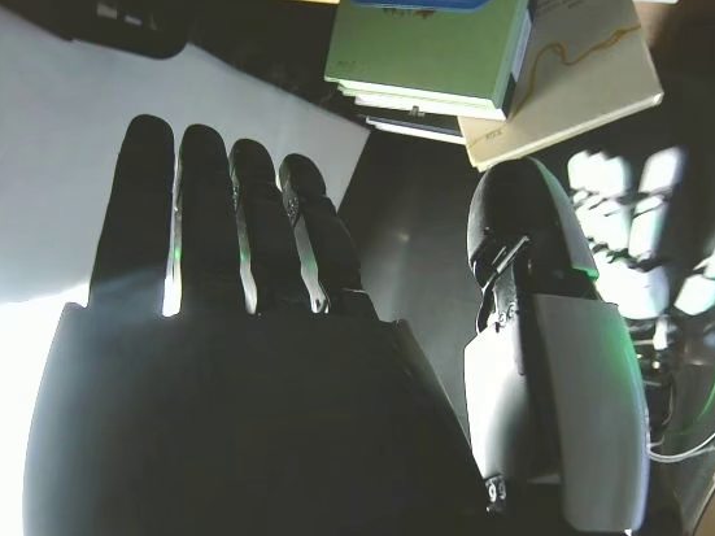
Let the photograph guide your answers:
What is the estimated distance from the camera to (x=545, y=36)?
1.532ft

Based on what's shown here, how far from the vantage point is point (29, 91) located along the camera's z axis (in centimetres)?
37.3

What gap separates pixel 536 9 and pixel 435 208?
0.521 meters

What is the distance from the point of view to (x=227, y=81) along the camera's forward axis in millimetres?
564

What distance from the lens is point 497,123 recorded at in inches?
18.83

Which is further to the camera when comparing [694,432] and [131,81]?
[694,432]

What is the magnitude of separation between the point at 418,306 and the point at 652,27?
1.685 metres

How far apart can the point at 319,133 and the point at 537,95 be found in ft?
1.256

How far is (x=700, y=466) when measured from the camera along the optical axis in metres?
0.789

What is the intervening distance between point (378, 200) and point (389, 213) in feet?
0.132

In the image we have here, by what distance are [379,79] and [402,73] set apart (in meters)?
0.024

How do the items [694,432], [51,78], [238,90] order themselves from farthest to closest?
[694,432] > [238,90] > [51,78]

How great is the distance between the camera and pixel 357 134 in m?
0.835

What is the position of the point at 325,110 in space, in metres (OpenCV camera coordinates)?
(-0.054, -0.262, 0.744)

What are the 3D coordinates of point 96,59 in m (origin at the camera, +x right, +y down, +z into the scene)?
(-0.247, -0.198, 0.418)

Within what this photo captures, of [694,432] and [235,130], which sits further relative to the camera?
[694,432]

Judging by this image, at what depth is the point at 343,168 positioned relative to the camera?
82.8 cm

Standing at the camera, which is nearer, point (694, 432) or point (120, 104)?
point (120, 104)

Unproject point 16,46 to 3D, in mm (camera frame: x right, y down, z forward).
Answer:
(-279, -181, 357)

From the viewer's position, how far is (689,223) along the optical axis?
87.8 centimetres

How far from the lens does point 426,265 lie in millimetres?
964

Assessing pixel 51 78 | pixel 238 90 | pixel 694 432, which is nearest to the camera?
pixel 51 78

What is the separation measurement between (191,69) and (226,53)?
0.059 m
